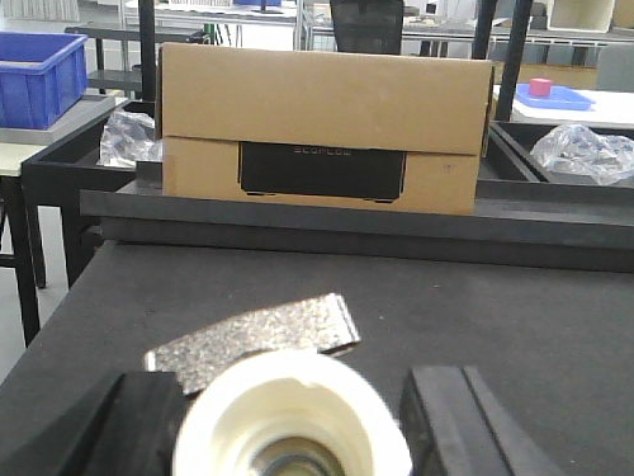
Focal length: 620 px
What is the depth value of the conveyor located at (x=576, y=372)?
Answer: 28.6 inches
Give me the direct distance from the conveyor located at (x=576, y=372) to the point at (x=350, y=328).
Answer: 22.3 inches
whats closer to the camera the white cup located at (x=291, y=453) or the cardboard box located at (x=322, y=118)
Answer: the white cup
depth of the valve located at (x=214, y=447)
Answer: 3.7 inches
